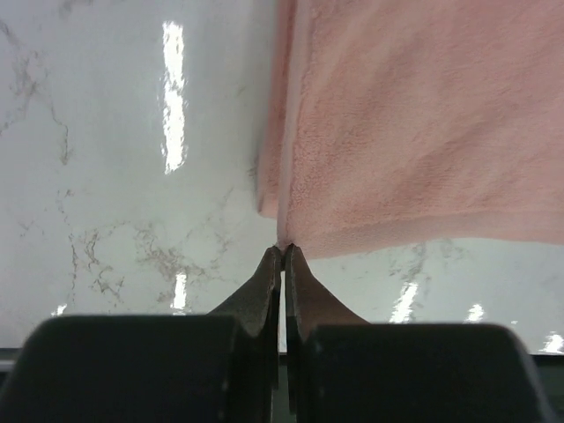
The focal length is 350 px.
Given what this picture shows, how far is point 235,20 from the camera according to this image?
15.8 cm

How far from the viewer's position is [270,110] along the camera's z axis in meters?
0.179

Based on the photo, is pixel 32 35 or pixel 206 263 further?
pixel 206 263

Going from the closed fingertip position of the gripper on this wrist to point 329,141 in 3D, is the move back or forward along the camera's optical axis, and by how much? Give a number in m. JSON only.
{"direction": "forward", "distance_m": 0.036}

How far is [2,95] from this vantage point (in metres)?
0.162

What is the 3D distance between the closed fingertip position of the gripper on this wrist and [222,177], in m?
0.067

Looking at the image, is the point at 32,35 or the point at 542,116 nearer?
the point at 32,35

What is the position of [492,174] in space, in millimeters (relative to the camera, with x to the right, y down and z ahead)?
(122, -23, 203)

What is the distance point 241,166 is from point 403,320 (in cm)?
17.0

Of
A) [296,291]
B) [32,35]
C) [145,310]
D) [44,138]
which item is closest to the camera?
[296,291]

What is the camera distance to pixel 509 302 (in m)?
0.263

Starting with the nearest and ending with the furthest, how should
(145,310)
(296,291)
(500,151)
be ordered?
1. (296,291)
2. (500,151)
3. (145,310)

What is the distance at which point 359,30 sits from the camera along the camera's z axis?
0.162 metres

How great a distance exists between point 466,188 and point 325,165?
88 mm

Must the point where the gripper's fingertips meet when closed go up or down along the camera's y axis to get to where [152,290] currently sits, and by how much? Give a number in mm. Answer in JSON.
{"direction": "down", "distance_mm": 31}

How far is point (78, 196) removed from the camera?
0.188 m

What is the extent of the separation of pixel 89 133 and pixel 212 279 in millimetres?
110

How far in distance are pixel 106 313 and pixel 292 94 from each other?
183 mm

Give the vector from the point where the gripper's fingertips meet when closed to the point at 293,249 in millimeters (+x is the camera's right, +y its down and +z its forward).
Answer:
(4, -3, -7)

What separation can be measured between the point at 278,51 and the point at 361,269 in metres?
0.144

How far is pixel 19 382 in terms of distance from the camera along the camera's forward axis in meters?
0.030

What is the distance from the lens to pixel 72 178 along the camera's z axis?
18.4cm

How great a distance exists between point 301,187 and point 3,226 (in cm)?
16.9

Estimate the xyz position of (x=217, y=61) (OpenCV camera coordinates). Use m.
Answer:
(-0.034, -0.073, 0.165)

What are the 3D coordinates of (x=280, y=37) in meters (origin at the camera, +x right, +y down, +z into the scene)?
(-0.003, -0.084, 0.164)

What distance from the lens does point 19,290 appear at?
0.694 feet

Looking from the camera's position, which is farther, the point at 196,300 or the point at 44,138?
the point at 196,300
